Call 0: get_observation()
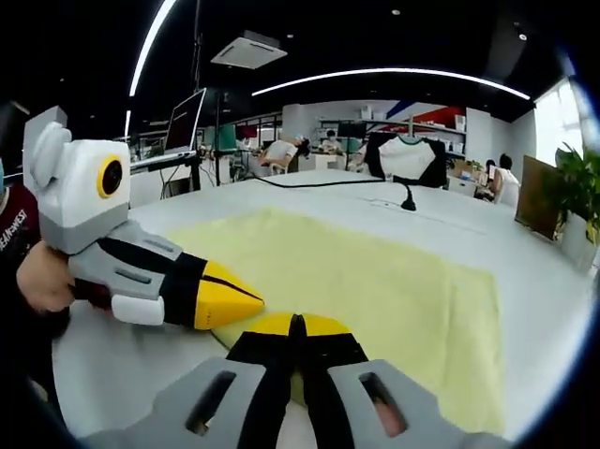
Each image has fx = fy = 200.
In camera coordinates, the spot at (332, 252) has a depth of 0.22 m.
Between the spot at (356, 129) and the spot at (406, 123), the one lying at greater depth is the spot at (406, 123).
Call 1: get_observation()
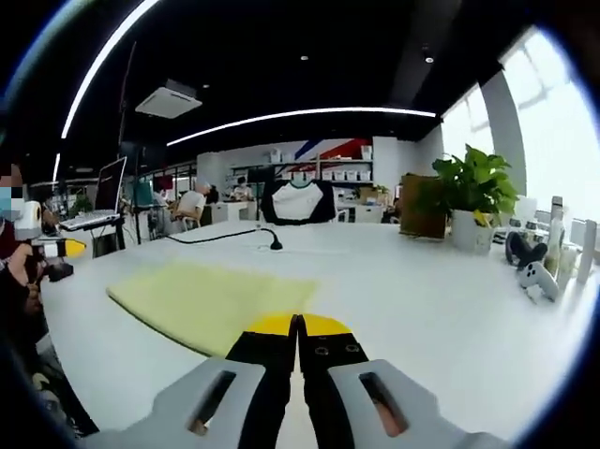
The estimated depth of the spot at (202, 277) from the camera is 0.36 m.
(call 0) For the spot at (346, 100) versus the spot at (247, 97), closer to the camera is the spot at (247, 97).
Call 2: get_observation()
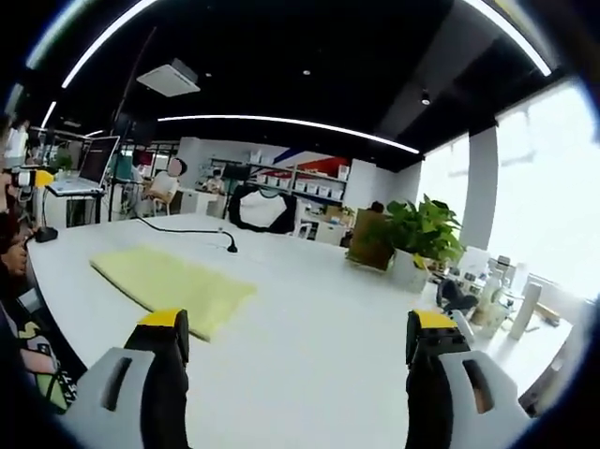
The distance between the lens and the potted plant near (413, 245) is 0.63 m.
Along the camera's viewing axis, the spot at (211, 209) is 3.87 m out.
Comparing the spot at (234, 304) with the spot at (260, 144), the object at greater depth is the spot at (260, 144).
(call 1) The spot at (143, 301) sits 0.24 m from the camera.
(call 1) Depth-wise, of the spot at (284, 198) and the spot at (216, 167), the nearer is the spot at (284, 198).
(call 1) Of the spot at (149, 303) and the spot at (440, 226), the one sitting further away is the spot at (440, 226).
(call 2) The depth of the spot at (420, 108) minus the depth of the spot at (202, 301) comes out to 1.88 m.
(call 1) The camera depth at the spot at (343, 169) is 5.03 m.
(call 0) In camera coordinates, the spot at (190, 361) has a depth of 0.09 m.
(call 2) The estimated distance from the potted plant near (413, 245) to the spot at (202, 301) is 0.68 m.
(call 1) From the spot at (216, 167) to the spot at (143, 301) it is 6.58 m.
